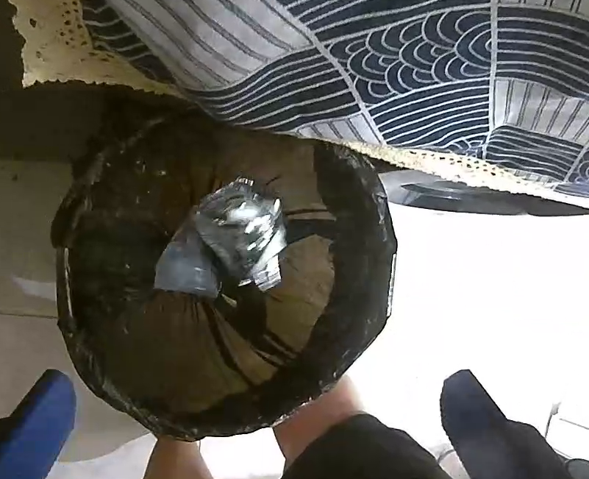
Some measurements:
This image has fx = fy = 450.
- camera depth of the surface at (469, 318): 1087 millimeters
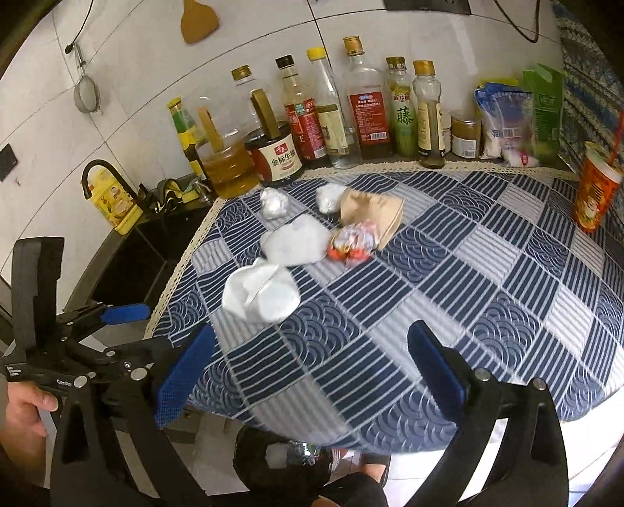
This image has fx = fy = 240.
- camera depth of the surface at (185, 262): 404 millimeters
